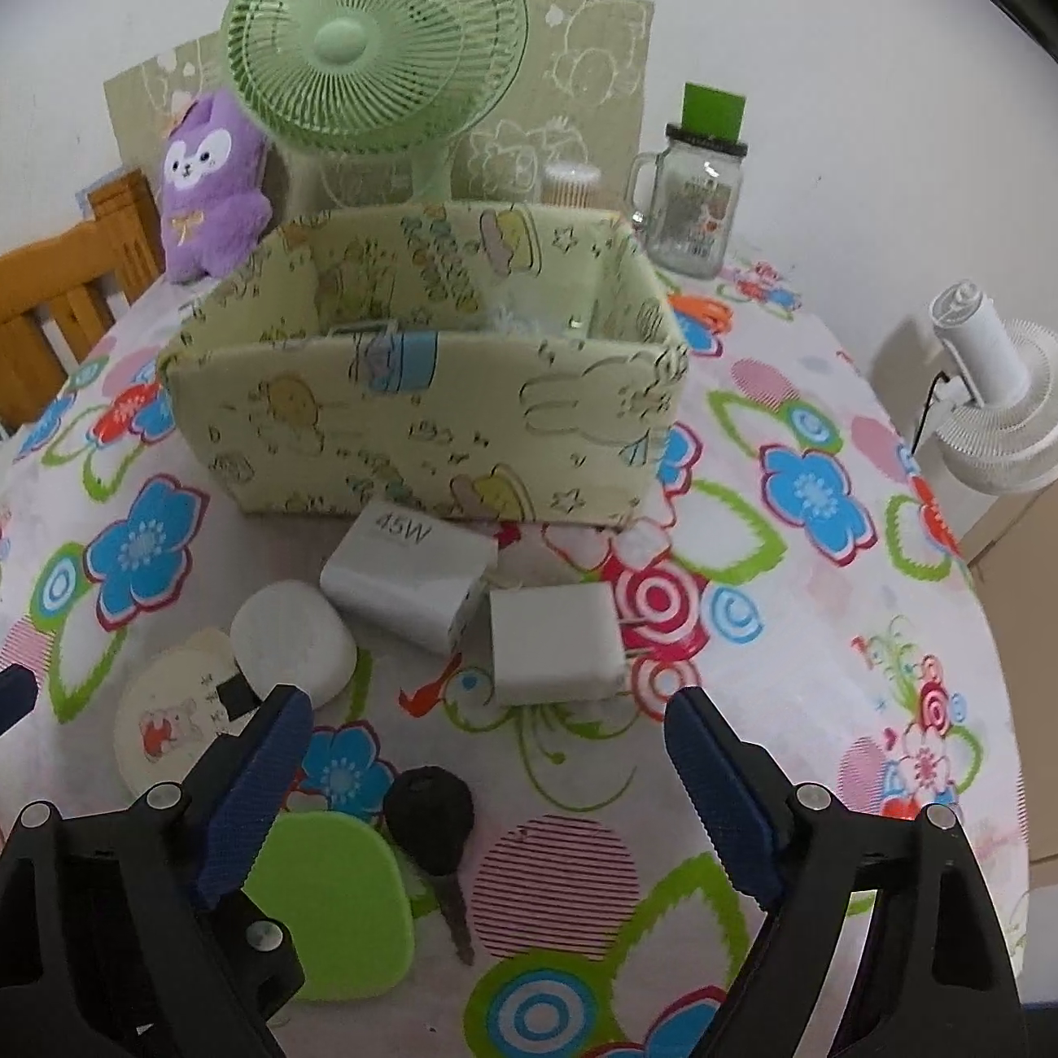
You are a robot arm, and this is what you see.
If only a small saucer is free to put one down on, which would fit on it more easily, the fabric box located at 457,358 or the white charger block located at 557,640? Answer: The white charger block
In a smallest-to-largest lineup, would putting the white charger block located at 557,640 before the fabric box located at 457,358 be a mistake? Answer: No
